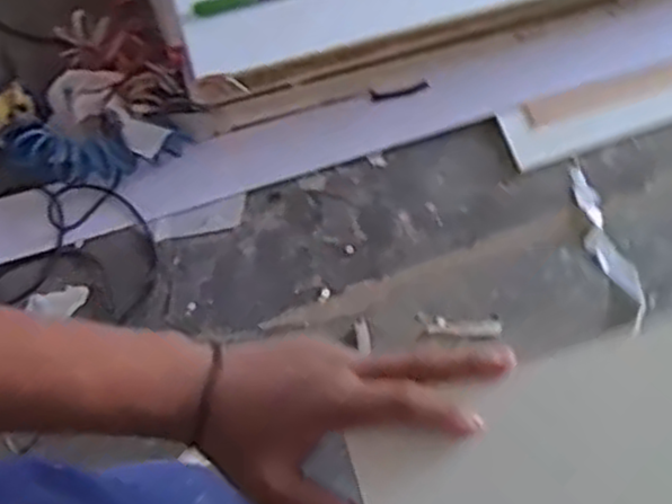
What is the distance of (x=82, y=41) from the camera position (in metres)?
1.628

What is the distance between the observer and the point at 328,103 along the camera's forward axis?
158.7cm

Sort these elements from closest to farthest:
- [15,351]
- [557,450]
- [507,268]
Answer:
1. [15,351]
2. [557,450]
3. [507,268]

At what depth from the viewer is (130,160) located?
1603 mm

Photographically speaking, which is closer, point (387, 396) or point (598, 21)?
point (387, 396)

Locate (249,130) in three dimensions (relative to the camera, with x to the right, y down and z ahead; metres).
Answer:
(-0.158, -0.232, 1.597)

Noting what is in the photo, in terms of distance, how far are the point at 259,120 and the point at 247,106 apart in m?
0.034

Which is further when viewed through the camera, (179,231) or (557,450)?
(179,231)

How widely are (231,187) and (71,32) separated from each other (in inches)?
17.29

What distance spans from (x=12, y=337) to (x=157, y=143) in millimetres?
1220

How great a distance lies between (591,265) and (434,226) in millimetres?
295

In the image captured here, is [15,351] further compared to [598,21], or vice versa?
[598,21]

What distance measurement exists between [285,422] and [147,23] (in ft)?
4.553

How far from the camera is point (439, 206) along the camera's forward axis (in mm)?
1530

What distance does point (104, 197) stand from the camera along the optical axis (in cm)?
158.6

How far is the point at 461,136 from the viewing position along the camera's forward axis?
156.3cm

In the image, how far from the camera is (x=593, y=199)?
5.014ft

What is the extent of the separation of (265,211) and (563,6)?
710mm

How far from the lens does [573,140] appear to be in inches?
60.88

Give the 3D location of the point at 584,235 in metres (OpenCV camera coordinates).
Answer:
(0.462, -0.032, 1.503)

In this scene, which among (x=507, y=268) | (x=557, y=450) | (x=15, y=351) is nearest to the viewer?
(x=15, y=351)

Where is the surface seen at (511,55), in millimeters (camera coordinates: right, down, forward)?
(344, -384, 1590)

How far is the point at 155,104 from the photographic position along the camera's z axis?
159.3 centimetres
